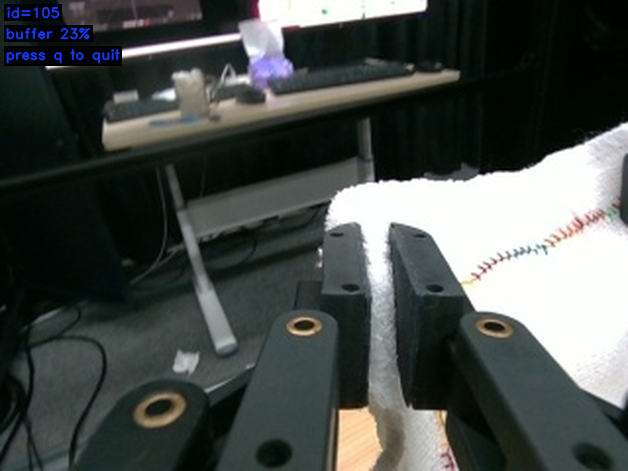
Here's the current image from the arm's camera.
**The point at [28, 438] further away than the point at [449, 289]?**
yep

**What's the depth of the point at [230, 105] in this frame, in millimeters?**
1179

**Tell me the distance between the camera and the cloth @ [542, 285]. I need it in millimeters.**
108

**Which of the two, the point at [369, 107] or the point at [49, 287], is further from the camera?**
point at [49, 287]

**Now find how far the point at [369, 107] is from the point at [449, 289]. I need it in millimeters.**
1063

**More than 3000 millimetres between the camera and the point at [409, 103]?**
nope

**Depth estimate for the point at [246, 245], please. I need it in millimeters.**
1989

